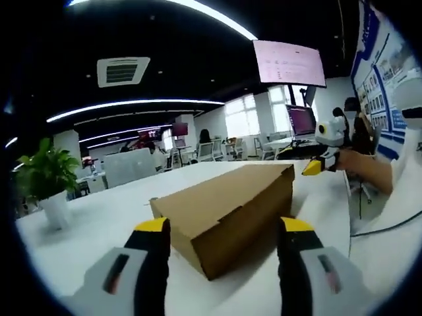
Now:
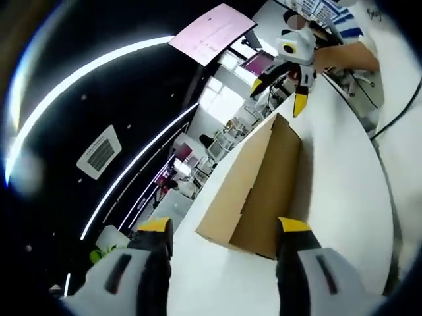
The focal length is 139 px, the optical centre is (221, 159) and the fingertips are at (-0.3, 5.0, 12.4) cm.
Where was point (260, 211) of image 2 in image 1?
[231, 231]
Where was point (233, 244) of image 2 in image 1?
[192, 244]
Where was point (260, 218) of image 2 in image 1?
[227, 238]
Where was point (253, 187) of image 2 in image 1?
[242, 207]
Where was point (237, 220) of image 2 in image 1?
[211, 225]
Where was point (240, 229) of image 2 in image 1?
[209, 235]
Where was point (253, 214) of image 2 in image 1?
[225, 230]
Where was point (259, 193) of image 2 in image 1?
[240, 216]
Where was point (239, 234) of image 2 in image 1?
[203, 239]
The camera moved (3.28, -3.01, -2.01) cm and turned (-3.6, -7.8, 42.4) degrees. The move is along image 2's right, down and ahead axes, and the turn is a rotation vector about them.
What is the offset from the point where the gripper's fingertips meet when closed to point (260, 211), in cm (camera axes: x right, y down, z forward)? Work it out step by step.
Match in image 1: (231, 231)
Lens distortion: small
With the camera's turn undone = (231, 231) rotated by (3.6, 7.8, -42.4) degrees = (292, 191)
Disparity in x = 292 - 260 = 32 px
Pixels from centre = 292 - 221 = 71 px
Depth = (focal length * move right - pixels from centre * move ahead) / disparity = (139 * 3.28 - 71 * (-2.01)) / 32 = (455.92 - (-142.71)) / 32 = 598.63 / 32 = 18.7 cm
Right of the camera: about 5.7 cm
Down from the camera: about 7.6 cm
Offset = (right, down, depth) - fingertips = (5.7, 7.6, 18.7) - (-0.3, 5.0, 12.4) = (6.0, 2.6, 6.3) cm
Would closing now pinch that exact spot? no
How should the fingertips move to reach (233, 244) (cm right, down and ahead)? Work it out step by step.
Match in image 1: (192, 244)
Lens distortion: significant, but it mostly cancels in the depth
With the camera's turn undone = (192, 244) rotated by (3.6, 7.8, -42.4) degrees = (270, 225)
Disparity in x = 270 - 233 = 37 px
Pixels from centre = 270 - 221 = 49 px
Depth = (focal length * move right - pixels from centre * move ahead) / disparity = (139 * 3.28 - 49 * (-2.01)) / 37 = (455.92 - (-98.49)) / 37 = 554.41 / 37 = 15.0 cm
Right of the camera: about 1.6 cm
Down from the camera: about 10.6 cm
Offset = (right, down, depth) - fingertips = (1.6, 10.6, 15.0) - (-0.3, 5.0, 12.4) = (1.9, 5.6, 2.6) cm
Would closing now pinch that exact spot? no
